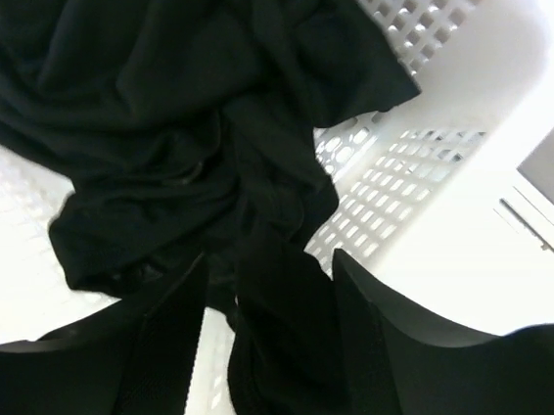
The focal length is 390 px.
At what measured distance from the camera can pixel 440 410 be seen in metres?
0.055

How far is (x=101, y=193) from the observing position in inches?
8.26

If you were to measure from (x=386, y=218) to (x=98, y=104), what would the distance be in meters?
0.148

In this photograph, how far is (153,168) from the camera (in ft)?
0.682

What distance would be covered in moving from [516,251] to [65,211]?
0.273m

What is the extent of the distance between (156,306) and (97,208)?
13.9 centimetres

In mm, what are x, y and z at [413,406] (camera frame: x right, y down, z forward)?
(22, 31, 60)

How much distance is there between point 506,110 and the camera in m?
0.147

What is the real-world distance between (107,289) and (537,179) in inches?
10.43

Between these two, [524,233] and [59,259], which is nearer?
[59,259]

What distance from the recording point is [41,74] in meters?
0.189

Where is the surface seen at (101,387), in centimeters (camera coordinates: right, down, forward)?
(-3.0, 3.1, 6.5)

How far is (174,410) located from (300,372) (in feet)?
0.181

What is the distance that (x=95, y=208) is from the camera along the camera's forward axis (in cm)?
21.1

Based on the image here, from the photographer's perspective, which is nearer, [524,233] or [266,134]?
[266,134]

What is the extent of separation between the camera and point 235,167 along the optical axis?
20.8 cm

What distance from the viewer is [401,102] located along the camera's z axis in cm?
19.8

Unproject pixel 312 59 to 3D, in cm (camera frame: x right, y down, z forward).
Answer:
(1.8, -7.4, 19.2)

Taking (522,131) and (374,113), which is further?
(374,113)

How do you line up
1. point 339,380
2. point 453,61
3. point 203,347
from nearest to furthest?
point 339,380
point 453,61
point 203,347

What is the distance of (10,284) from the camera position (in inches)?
7.04

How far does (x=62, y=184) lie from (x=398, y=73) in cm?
20.7

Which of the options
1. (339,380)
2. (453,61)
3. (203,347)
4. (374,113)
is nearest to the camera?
(339,380)
